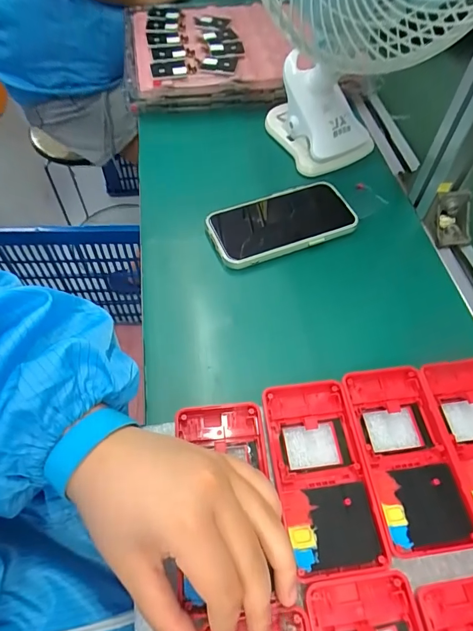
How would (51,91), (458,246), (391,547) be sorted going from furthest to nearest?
(51,91)
(458,246)
(391,547)

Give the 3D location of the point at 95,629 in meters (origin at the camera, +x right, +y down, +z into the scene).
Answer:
(-0.103, 0.228, 0.294)

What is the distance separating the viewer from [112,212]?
60.92 inches

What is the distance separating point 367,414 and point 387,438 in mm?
21

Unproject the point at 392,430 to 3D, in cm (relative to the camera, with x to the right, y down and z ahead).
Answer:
(11.5, 8.5, 29.9)

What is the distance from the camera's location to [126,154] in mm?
938

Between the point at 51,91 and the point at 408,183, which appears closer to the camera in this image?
the point at 408,183

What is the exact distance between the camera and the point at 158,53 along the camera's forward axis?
55.8cm

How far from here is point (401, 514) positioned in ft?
0.86

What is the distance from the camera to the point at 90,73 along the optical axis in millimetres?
761

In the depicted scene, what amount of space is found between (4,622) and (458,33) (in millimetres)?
590

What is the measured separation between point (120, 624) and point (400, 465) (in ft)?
0.78

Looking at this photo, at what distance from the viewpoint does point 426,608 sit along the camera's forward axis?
0.765 feet

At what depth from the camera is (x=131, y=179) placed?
59.79 inches

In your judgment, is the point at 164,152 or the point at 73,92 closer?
the point at 164,152

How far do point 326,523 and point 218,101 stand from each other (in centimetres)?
51.9

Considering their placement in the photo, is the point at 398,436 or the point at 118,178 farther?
the point at 118,178

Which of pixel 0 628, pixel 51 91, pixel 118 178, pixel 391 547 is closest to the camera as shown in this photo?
pixel 391 547

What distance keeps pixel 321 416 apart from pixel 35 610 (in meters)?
0.25

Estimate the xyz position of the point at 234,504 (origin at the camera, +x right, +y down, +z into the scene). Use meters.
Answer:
(-0.001, 0.101, 0.216)

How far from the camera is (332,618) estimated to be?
0.23 metres

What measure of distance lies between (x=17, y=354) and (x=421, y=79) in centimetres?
57.5

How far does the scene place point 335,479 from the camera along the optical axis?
0.902 ft
